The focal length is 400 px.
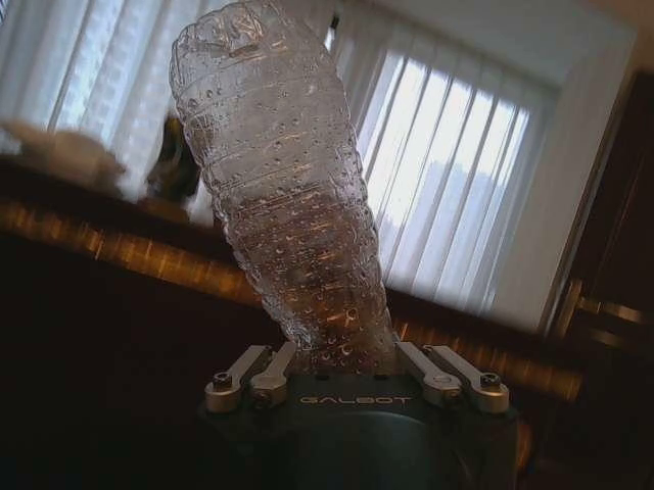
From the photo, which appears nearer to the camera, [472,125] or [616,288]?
[616,288]

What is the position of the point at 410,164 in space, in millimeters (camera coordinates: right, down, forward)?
(464, -446, 2132)

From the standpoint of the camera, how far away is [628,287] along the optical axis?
5.444ft

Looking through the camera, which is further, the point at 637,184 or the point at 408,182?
the point at 408,182

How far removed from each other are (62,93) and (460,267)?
2.180 m

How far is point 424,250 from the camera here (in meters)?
2.147

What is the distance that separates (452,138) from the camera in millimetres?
2180

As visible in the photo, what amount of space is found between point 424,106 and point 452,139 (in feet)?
0.765

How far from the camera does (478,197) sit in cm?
219.5

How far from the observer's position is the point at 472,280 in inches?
85.98

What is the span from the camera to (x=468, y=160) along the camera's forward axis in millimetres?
2187

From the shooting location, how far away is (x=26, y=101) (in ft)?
6.096

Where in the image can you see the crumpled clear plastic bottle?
(285, 194)

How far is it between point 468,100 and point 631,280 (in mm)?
1188

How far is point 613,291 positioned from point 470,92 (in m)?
1.232

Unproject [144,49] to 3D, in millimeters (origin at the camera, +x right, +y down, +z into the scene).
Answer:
(-869, -970, 1928)

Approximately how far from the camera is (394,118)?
211.6cm
